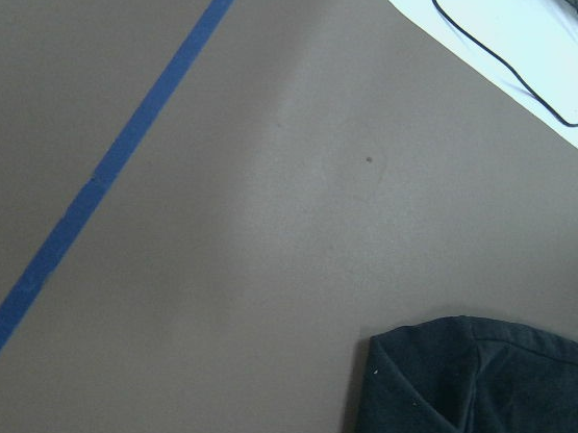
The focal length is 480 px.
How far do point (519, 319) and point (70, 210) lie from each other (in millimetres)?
272

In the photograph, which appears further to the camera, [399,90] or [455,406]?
[399,90]

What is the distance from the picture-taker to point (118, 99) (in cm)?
24.0

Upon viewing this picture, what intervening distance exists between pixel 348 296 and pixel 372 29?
6.99 inches

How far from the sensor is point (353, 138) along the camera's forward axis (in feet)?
0.960

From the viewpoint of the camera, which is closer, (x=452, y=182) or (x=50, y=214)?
(x=50, y=214)

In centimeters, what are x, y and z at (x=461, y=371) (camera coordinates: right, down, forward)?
(9.8, 8.8, 27.4)

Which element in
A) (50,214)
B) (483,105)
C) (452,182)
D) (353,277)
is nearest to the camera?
(50,214)

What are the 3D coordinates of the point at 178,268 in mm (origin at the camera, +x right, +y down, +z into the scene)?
(-53, 25, 231)

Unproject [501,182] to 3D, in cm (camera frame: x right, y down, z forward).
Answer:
(14.5, -2.3, 33.4)

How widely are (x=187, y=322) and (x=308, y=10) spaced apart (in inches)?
7.98

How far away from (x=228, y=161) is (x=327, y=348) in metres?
0.111

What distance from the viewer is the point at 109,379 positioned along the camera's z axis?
0.206m

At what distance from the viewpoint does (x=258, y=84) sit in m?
0.275

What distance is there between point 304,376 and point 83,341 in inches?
4.18

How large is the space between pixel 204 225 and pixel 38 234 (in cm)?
7.5

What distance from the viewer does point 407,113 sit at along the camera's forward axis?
1.036ft

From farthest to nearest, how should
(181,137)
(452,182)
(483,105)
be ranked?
(483,105) > (452,182) > (181,137)

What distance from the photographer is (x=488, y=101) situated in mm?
350

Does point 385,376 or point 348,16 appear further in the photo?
point 348,16

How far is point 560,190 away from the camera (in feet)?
1.169

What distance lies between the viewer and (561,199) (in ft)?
1.163

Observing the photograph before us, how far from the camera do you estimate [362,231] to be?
0.279m
